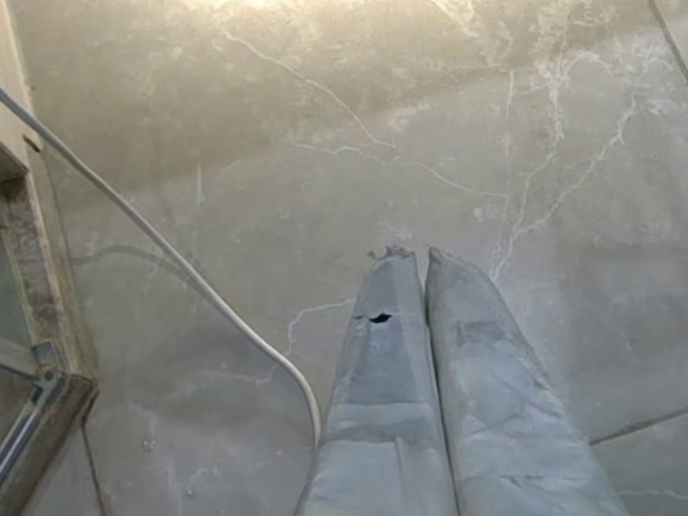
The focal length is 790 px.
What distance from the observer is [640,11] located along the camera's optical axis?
2.306 ft

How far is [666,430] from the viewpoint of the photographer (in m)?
0.58

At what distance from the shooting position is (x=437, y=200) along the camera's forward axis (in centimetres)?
65.1

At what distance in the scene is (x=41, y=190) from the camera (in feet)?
2.09

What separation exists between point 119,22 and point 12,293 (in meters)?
0.28

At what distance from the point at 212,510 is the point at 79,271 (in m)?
0.22

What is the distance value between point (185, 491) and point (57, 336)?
15.2cm

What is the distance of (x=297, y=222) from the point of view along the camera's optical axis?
64.8 centimetres

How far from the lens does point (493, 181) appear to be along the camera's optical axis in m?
0.66

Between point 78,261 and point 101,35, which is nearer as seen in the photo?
point 78,261

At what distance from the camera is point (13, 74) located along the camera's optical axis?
67.6 centimetres

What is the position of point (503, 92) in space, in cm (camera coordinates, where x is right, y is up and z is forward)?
(13.7, 14.1, 68.2)

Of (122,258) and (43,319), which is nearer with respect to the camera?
(43,319)

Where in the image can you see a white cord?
(223, 305)

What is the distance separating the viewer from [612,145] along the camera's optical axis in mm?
662

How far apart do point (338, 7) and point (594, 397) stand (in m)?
0.41

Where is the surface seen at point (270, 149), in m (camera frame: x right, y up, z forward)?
(-0.064, 0.091, 0.671)

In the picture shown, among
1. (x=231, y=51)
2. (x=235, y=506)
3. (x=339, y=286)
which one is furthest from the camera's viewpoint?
(x=231, y=51)
